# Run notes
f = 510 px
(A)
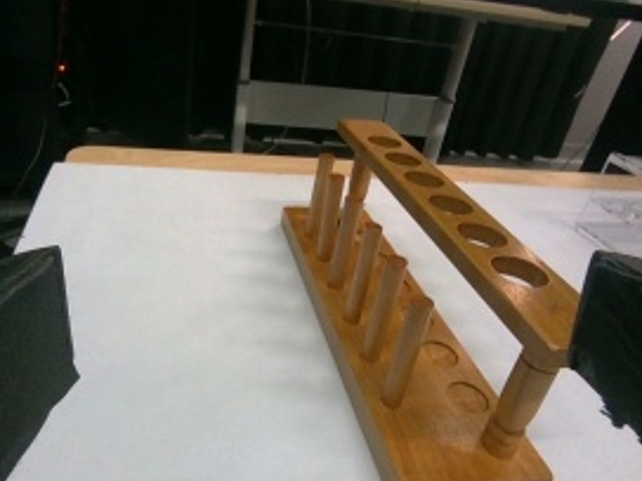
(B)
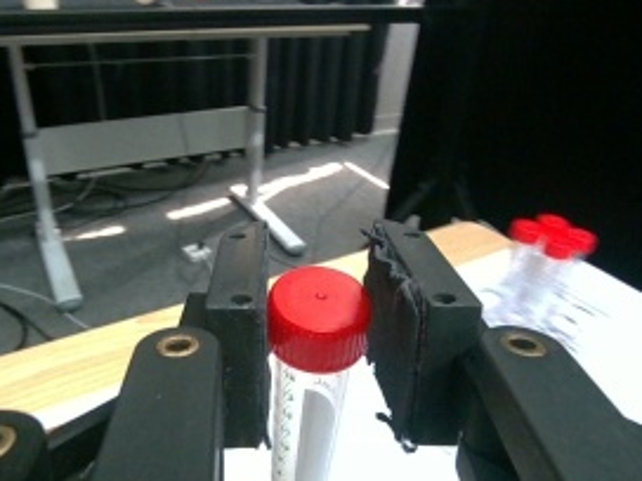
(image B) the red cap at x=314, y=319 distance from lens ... 0.088 m
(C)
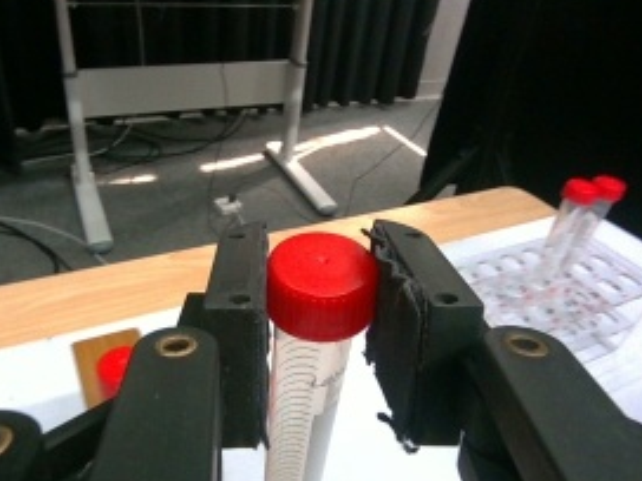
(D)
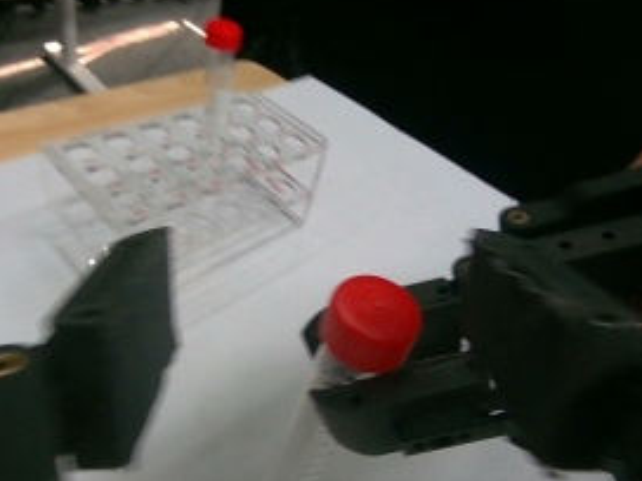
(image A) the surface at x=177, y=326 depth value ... 0.275 m
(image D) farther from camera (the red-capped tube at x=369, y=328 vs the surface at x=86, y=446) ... the red-capped tube at x=369, y=328
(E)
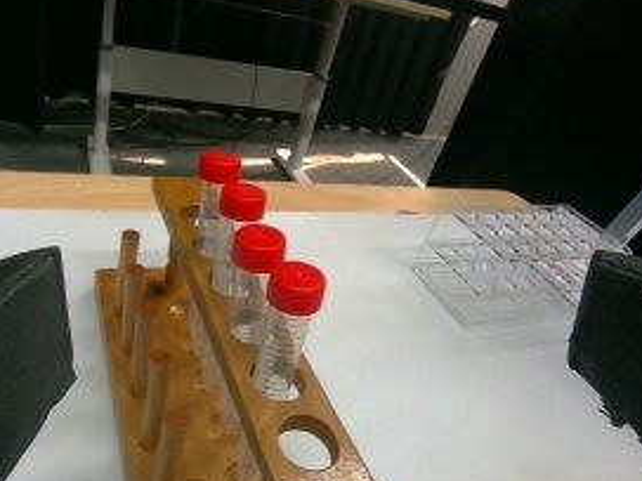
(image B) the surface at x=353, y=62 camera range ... 2.543 m
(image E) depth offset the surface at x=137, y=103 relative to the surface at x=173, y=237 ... 1.862 m
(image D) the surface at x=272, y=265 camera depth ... 0.341 m
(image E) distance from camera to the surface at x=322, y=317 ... 0.382 m
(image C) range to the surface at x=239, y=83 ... 1.749 m
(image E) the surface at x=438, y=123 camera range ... 3.003 m
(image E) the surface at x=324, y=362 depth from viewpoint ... 0.343 m
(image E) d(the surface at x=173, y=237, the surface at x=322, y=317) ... 0.148 m
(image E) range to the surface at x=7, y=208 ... 0.406 m
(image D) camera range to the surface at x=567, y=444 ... 0.080 m
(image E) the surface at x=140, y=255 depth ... 0.378 m
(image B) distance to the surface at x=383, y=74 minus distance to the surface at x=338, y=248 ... 0.990 m
